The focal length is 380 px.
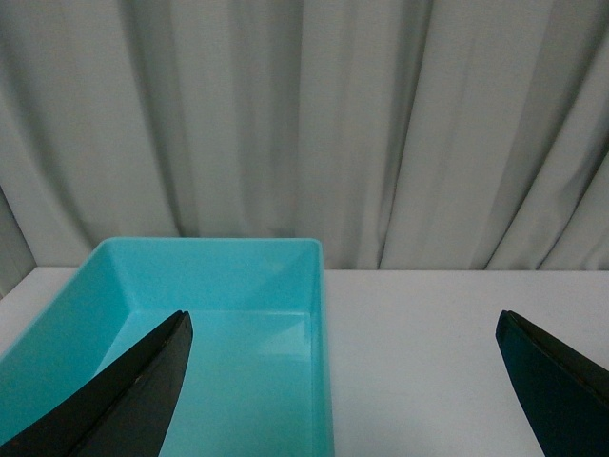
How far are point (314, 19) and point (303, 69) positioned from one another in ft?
0.156

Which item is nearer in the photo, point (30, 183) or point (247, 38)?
point (247, 38)

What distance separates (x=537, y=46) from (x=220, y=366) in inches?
17.91

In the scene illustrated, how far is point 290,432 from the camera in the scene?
1.096ft

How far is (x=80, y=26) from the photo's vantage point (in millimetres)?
362

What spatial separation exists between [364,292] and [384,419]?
0.182 meters

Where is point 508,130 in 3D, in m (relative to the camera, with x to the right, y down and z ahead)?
(0.228, -0.115, 0.420)

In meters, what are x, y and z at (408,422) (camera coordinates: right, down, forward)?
(0.097, 0.175, 0.350)

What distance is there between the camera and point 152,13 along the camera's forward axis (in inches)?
14.83

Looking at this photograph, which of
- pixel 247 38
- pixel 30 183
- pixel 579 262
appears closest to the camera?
pixel 247 38

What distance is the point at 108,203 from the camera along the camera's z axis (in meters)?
0.480

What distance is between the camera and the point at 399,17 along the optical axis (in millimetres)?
378

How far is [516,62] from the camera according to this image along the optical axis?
380mm

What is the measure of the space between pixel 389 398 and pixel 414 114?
11.76 inches

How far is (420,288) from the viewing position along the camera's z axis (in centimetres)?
51.8

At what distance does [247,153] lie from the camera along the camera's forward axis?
442mm

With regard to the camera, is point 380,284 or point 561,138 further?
point 380,284
